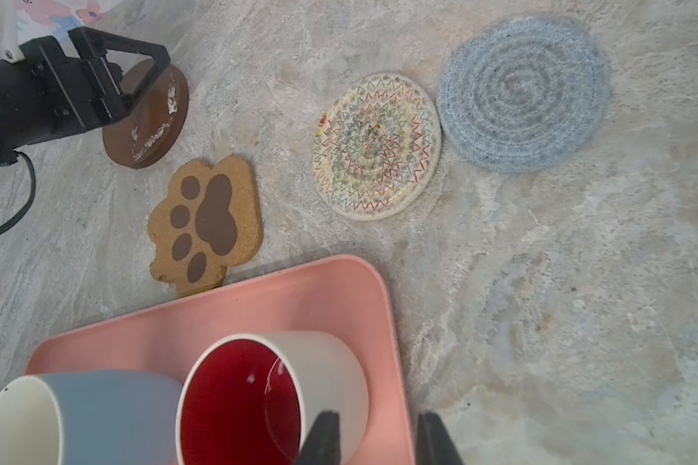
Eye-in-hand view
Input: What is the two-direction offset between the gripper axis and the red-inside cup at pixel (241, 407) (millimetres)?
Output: In the end effector's frame, pointing the fingers straight at the red-inside cup at pixel (241, 407) calls for a shift of 93 millimetres to the left and 147 millimetres down.
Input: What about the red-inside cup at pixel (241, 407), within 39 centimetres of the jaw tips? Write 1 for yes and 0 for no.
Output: 1
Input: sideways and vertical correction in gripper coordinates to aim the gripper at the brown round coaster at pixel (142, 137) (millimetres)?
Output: In the end effector's frame, pointing the fingers straight at the brown round coaster at pixel (142, 137) calls for a shift of 244 millimetres to the left and 49 millimetres down.
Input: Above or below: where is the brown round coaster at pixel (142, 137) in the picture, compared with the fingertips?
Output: In the picture, the brown round coaster at pixel (142, 137) is above the fingertips.
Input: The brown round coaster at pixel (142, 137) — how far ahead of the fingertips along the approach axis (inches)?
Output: 13.2 inches or so.
